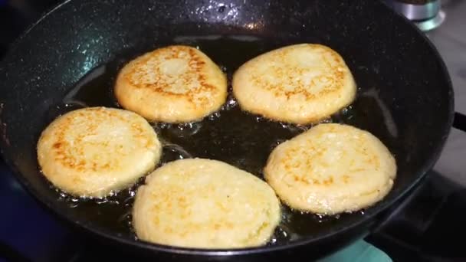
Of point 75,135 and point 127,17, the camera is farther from point 127,17.
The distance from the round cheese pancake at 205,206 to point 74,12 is 20 centimeters.
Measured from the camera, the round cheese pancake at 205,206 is 50 centimeters away.
